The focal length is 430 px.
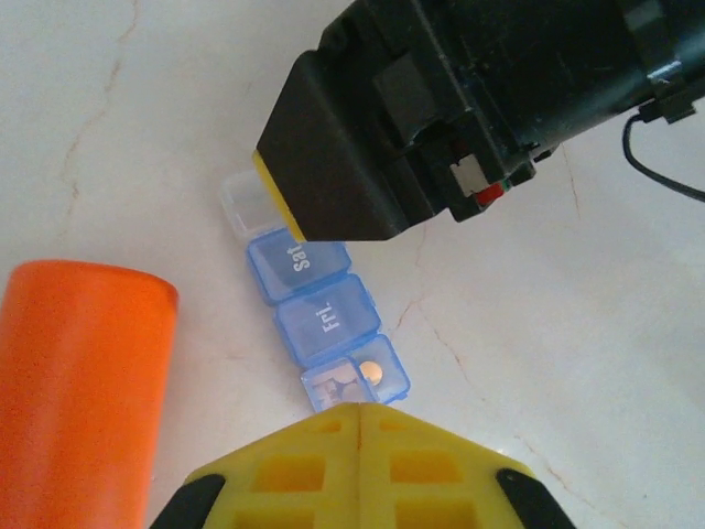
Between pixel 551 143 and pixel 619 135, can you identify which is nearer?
pixel 551 143

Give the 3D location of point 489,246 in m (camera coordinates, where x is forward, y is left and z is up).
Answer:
(0.236, -0.074, 0.010)

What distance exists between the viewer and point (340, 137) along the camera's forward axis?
0.416 feet

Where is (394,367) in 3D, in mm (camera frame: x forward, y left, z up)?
(187, -18, -45)

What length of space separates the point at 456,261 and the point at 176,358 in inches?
5.58

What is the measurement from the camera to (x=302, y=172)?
0.455 ft

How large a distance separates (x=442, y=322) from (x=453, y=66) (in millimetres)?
138

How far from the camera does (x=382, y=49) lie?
0.114m

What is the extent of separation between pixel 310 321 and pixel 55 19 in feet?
0.603

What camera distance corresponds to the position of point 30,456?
0.370ft

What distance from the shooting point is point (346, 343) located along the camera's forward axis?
17.5 centimetres

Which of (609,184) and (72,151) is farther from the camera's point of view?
(609,184)

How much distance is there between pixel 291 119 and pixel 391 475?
10.5cm

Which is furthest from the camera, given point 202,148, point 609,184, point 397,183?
point 609,184

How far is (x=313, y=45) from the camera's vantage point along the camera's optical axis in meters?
0.237

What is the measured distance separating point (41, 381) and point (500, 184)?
0.453ft

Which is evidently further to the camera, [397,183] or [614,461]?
[614,461]

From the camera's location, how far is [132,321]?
0.132 metres

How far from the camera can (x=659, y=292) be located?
26.4 cm

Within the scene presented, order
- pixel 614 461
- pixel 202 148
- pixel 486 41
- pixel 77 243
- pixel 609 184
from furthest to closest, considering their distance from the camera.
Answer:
pixel 609 184 > pixel 614 461 > pixel 202 148 > pixel 77 243 > pixel 486 41

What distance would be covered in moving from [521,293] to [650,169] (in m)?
0.148

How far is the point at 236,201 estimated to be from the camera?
7.81 inches

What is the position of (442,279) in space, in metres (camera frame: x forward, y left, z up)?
(0.222, -0.046, -0.008)
